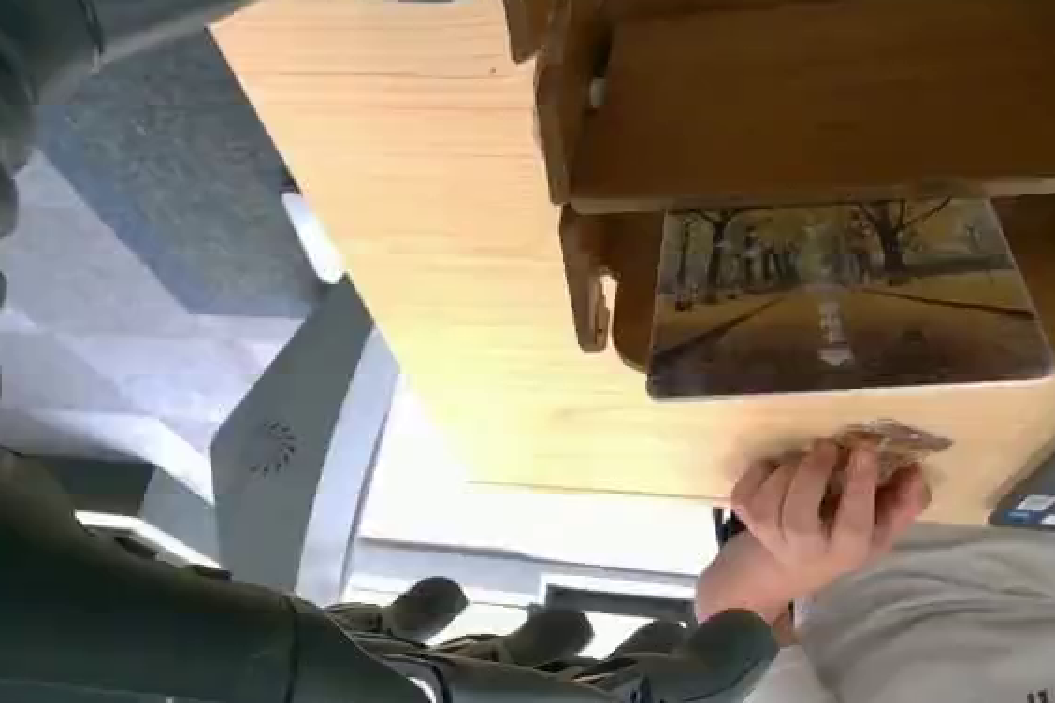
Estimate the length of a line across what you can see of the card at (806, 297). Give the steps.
Real size: about 5.4 cm
Edges: (653, 306), (1025, 286)
Size in the image = sqrt((1025 - 653)^2 + (306 - 286)^2) = 373 px
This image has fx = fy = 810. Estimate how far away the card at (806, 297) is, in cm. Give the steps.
Depth = focal length * real size / size in the image = 810 * 5.4 / 373 = 11.7 cm
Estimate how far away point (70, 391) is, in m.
2.573
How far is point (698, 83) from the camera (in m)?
0.158
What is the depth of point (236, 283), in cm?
183.0
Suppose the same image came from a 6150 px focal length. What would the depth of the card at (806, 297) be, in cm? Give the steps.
Depth = focal length * real size / size in the image = 6150 * 5.4 / 373 = 89.0 cm
